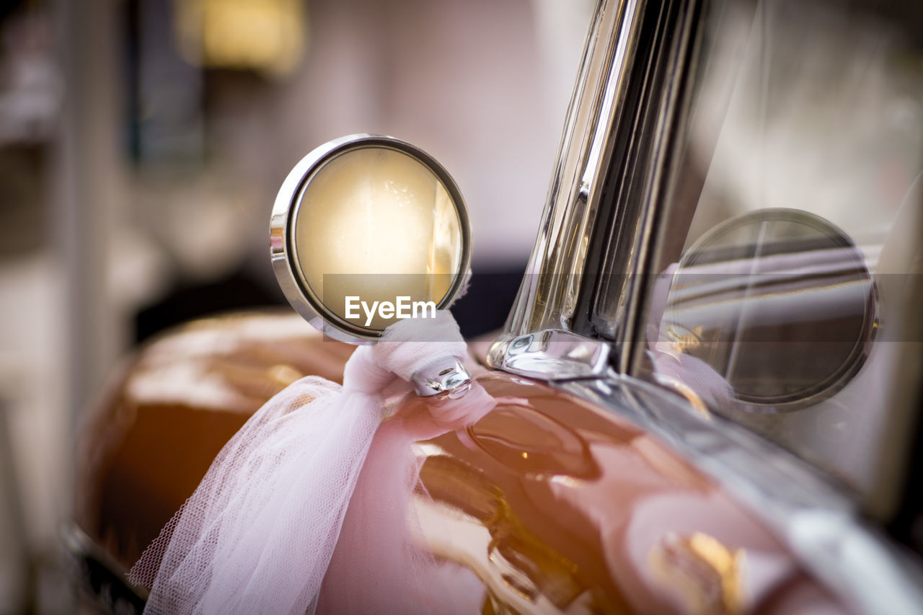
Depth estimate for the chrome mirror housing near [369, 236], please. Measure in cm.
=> 54.5
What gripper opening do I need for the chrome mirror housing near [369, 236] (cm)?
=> 12.0
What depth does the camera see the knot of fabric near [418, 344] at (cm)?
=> 53.8
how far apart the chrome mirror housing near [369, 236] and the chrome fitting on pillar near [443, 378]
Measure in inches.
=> 3.7
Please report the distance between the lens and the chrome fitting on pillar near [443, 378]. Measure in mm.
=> 544
